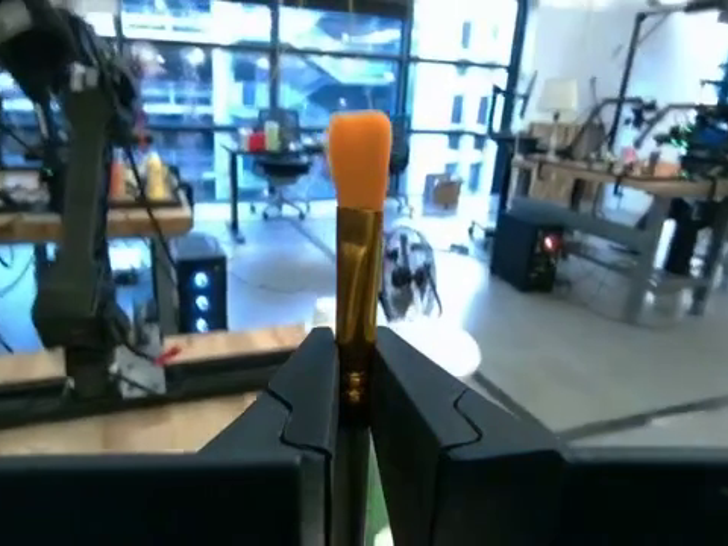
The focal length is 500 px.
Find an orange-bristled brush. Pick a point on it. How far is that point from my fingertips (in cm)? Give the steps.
Where the fingertips would meet: at (362, 352), depth: about 10.9 cm
Orange-bristled brush: at (358, 131), depth: about 8.3 cm
Forward = object depth - fingertip depth = 8.3 - 10.9 = -2.6 cm
Right of the fingertips: about -0.3 cm
Down from the fingertips: about -4.2 cm
Distance = sqrt(forward^2 + right^2 + down^2) = sqrt((-2.6)^2 + (-0.3)^2 + (-4.2)^2) = 4.9 cm
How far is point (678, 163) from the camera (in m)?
2.94
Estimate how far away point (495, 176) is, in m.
4.92
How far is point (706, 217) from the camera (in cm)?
296.0
